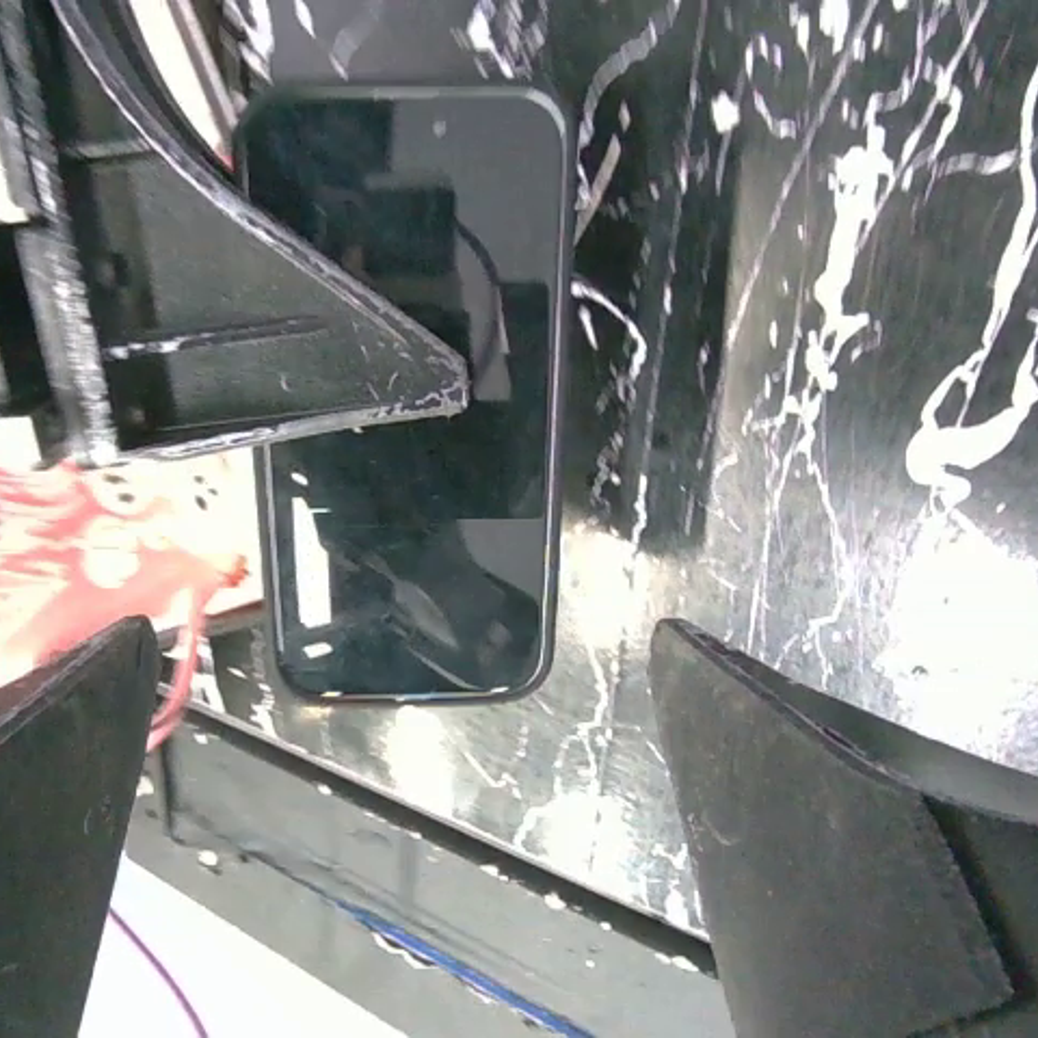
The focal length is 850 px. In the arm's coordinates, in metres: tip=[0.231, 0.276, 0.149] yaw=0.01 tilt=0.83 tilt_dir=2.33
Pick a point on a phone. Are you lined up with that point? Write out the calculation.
Phone: pixel (411, 530)
Where the gripper would land if lowered straight down: (674, 486)
Gap right in the image: about -0.033 m
Gap up in the image: about 0.002 m
Image right, in the arm's axes = (cos(yaw), sin(yaw)) = (cos(0.01), sin(0.01)) = (1.000, 0.010)
Image up, in the arm's axes = (-sin(yaw), cos(yaw)) = (-0.010, 1.000)
Move = gap right * image right + gap up * image up = -0.033 * (1.000, 0.010) + 0.002 * (-0.010, 1.000) = (-0.033, 0.002) m
New position = tip + move = (0.231, 0.276) + (-0.033, 0.002) = (0.198, 0.278) m
Length of the move = sqrt((-0.033)^2 + 0.002^2) = 0.033 m
Lined up (within 0.02 m)? 0.033 >= 0.02, so no
